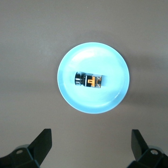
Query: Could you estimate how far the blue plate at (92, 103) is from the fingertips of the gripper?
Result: Around 213 mm, I'd say.
